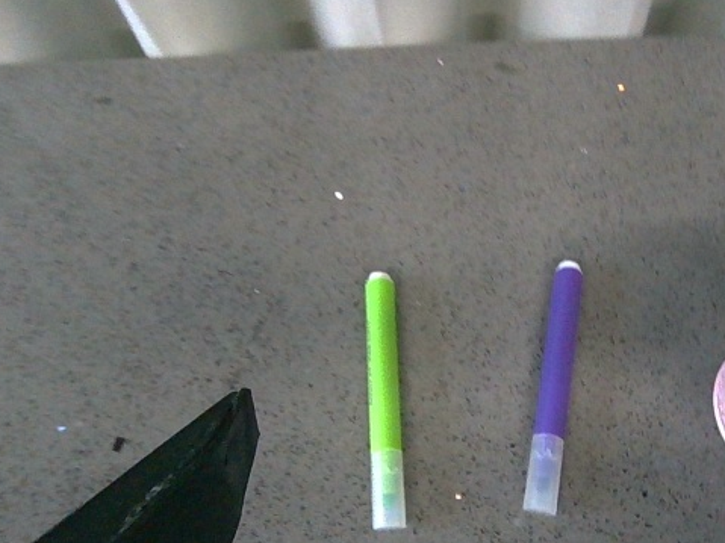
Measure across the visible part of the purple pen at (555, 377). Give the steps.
Physical span ≈ 13.1 cm
Opposite edges: (539, 511), (570, 261)
Span in pixels = sqrt((570 - 539)^2 + (511 - 261)^2) = 252 px
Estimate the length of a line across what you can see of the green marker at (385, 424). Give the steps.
Physical span ≈ 13.1 cm
Opposite edges: (381, 272), (389, 528)
Span in pixels = sqrt((389 - 381)^2 + (528 - 272)^2) = 256 px
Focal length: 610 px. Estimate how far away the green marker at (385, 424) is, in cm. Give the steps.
Distance from the camera = focal length * physical span / span in pixels = 610 * 13.1 / 256 = 31.2 cm
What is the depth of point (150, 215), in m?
0.373
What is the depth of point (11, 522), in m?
0.291
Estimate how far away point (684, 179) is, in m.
0.369
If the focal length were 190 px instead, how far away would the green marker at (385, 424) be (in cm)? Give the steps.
Distance from the camera = focal length * physical span / span in pixels = 190 * 13.1 / 256 = 9.7 cm
